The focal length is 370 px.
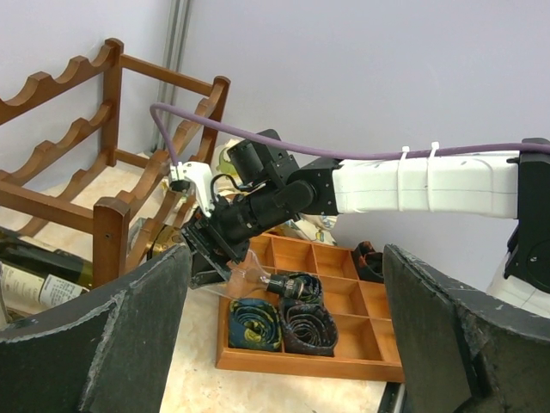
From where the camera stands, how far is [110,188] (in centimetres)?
75.7

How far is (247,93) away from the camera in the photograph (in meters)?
0.799

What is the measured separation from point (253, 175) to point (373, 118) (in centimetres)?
33.7

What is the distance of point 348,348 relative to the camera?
62.0 cm

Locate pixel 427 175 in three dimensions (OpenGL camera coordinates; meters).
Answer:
(0.150, 0.031, -0.359)

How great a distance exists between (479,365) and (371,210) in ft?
1.114

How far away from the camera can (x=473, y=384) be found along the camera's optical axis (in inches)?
2.97

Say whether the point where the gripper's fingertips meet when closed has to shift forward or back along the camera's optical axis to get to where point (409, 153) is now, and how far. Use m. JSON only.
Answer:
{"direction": "forward", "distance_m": 0.239}

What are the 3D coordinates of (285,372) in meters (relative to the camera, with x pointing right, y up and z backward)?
(0.016, -0.251, -0.557)

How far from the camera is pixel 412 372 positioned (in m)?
0.113

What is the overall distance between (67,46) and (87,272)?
36.7 centimetres

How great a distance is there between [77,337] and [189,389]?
19.42 inches

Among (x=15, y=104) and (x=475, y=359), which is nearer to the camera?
(x=475, y=359)

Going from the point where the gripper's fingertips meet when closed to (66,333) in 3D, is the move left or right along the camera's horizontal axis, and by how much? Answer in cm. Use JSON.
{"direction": "left", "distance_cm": 4.2}

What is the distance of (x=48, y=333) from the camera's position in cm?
6.6

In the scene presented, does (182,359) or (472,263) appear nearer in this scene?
(182,359)

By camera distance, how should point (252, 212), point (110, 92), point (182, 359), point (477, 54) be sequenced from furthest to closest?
point (110, 92) → point (477, 54) → point (182, 359) → point (252, 212)

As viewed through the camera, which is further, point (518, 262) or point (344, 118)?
point (344, 118)

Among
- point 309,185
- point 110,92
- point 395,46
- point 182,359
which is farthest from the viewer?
point 110,92

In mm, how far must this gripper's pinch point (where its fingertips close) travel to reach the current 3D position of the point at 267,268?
524

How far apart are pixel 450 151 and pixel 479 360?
13.22 inches

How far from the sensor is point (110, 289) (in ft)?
0.324

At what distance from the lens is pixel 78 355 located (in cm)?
7.1

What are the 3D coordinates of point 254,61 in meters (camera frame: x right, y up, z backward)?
(-0.041, 0.297, -0.762)

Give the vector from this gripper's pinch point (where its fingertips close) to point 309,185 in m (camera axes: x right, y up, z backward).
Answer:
(0.036, 0.043, -0.273)

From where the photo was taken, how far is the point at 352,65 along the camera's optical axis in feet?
2.231
